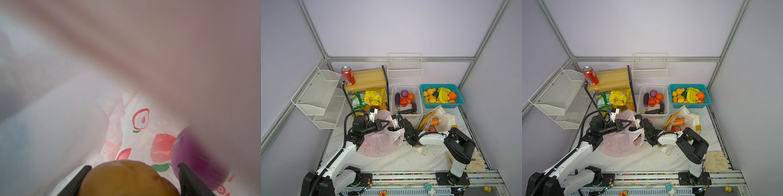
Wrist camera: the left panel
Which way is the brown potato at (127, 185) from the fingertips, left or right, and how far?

0.3 cm to the left

